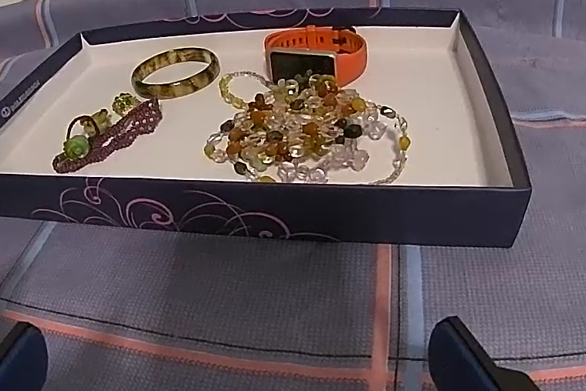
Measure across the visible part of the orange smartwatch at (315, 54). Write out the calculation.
Physical size ≈ 6.2 cm
Edges: (265, 50), (366, 58)
Apparent size = √((366 − 265)² + (58 − 50)²) = 101 px
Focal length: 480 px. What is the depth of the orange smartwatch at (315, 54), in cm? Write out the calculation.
Depth = focal length × physical size ÷ apparent size = 480 × 6.2 ÷ 101 = 29.5 cm
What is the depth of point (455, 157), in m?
0.22
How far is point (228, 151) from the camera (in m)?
0.24
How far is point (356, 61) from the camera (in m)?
0.28
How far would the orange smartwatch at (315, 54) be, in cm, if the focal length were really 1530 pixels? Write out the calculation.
Depth = focal length × physical size ÷ apparent size = 1530 × 6.2 ÷ 101 = 93.9 cm
